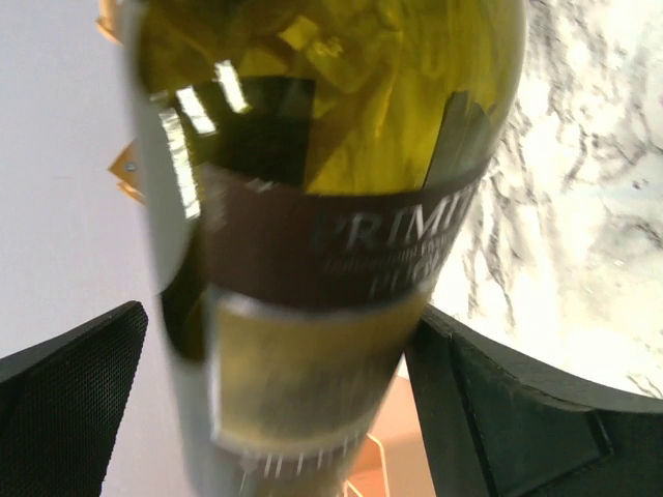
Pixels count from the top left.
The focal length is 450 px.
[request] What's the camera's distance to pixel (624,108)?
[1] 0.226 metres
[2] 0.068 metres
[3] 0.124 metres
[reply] 1
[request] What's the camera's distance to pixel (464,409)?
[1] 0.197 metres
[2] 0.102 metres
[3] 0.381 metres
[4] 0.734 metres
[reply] 2
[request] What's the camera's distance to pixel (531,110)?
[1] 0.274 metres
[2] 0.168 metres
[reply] 1
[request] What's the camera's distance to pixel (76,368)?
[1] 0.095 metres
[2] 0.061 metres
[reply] 1
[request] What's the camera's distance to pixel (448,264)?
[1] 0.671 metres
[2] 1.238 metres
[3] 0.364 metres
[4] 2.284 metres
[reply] 3
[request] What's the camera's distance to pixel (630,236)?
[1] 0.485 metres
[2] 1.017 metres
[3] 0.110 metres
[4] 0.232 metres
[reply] 4
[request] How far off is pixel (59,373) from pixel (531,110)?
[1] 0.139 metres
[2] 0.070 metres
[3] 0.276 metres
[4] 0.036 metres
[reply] 3
